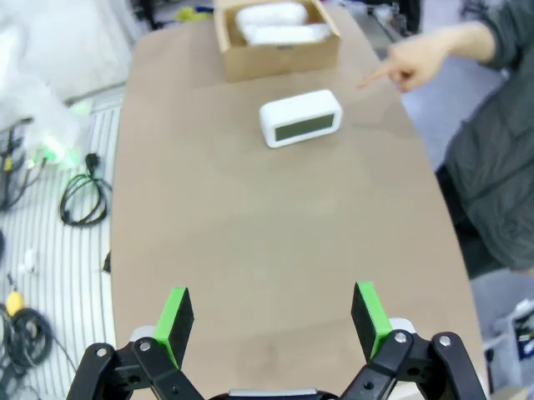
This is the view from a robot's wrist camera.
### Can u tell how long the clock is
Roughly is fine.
139mm

